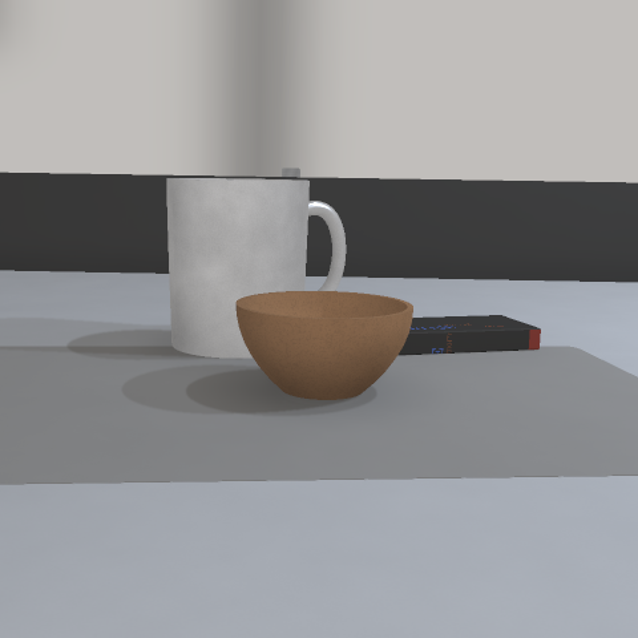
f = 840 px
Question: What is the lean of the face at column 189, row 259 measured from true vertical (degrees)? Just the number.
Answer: 2

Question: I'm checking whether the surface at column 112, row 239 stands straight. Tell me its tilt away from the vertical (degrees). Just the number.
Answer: 0

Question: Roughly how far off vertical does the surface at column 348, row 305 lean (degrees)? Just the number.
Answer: 8

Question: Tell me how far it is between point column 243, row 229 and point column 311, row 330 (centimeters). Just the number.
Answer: 12.7

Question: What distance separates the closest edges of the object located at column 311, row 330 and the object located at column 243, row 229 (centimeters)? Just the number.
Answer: 3.3

